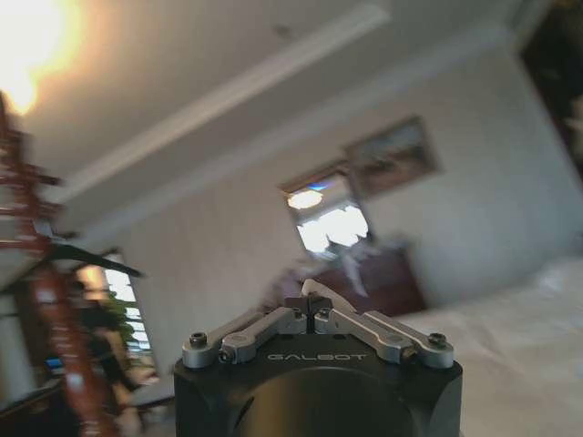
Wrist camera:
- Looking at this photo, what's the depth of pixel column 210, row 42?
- ~2.387m
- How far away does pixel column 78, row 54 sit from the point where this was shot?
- ~2.074m
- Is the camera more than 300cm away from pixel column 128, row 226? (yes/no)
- Yes
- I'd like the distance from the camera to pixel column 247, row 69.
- ~2.841m
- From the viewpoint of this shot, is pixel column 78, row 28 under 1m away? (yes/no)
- No
